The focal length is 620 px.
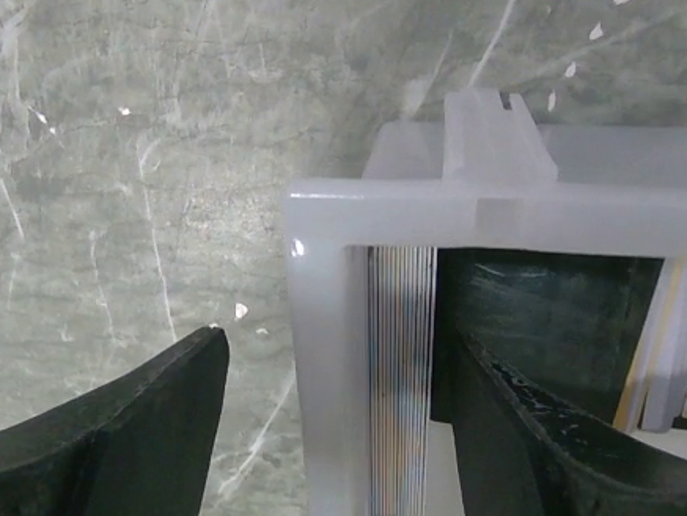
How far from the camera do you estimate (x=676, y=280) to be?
0.538ft

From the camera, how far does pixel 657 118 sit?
16.0cm

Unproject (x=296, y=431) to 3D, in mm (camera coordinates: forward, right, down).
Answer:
(229, -17, 65)

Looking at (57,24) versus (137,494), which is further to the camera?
(57,24)

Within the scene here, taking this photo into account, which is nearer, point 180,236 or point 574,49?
point 574,49

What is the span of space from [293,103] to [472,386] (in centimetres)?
9.3

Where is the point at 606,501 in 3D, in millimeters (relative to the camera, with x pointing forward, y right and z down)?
(59, 26, 24)

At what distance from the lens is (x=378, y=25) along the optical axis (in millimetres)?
160

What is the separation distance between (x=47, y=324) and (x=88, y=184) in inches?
2.41

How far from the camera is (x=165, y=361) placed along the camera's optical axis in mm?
120

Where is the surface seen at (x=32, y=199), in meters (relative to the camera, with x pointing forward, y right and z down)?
(0.199, -0.099, -0.019)

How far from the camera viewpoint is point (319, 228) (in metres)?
0.101

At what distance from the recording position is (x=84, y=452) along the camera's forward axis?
81mm

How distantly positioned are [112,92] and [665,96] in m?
0.151

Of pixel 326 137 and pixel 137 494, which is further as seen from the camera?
pixel 326 137

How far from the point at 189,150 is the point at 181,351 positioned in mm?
77

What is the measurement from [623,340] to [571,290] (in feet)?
0.072

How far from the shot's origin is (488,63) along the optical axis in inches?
6.30

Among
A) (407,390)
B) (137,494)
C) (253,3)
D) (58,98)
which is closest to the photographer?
(137,494)

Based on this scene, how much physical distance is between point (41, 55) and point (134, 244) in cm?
6.1

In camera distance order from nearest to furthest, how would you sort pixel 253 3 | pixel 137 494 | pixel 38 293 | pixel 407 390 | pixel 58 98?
pixel 137 494, pixel 407 390, pixel 253 3, pixel 58 98, pixel 38 293

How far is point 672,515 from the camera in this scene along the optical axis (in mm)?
47

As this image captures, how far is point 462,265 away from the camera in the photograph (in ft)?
0.561
